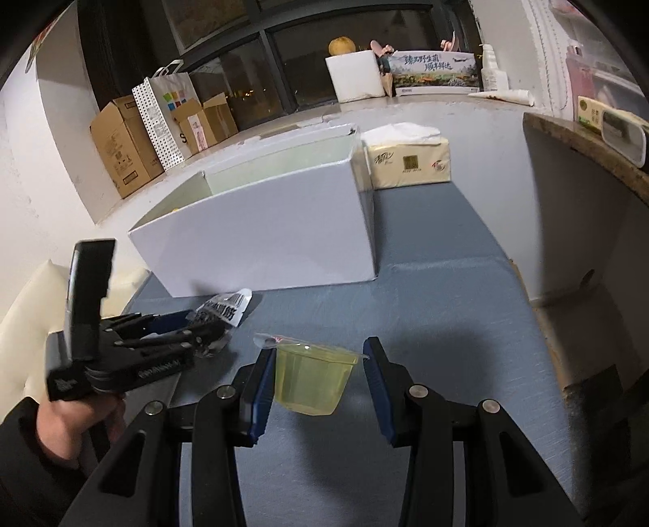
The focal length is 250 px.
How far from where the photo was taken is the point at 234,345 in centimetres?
22.5

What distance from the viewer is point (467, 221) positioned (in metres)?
0.269

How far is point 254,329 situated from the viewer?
233 mm

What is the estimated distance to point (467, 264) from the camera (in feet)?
0.717

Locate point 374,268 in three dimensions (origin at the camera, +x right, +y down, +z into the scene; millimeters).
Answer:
(50, -11, 228)

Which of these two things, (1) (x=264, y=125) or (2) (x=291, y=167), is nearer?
(2) (x=291, y=167)

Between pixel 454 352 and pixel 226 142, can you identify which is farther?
pixel 226 142

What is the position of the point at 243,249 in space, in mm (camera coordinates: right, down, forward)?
(-73, -29, 230)

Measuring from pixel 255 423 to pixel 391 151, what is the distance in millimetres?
379

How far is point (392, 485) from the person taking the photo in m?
0.108

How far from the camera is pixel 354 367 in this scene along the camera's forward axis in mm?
179

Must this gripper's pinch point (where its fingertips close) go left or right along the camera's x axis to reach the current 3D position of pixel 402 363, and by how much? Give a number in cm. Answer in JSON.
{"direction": "right", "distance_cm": 5.9}

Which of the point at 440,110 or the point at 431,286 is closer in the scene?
the point at 431,286

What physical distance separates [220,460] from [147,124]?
1.053 m

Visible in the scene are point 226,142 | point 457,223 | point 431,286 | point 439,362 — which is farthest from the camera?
point 226,142

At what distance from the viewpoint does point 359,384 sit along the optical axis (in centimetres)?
16.8

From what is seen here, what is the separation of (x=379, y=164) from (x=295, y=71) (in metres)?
0.797

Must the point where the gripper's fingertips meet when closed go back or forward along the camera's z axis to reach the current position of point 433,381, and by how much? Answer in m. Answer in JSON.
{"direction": "forward", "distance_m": 0.023}

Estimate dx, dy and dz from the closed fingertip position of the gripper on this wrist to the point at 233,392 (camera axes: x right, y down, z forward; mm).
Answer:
(-30, 1, -55)

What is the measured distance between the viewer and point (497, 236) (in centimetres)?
55.1

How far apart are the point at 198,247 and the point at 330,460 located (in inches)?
8.97

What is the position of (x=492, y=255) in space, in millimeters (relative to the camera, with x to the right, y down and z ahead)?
(182, -27, 217)

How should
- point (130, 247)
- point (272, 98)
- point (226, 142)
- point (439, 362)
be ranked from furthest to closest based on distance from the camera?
point (272, 98) > point (130, 247) > point (226, 142) > point (439, 362)

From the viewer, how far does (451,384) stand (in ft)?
0.476

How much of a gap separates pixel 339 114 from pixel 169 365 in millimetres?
502

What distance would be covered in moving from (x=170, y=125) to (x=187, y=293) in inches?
30.39

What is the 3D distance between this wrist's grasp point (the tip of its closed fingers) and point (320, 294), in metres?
0.118
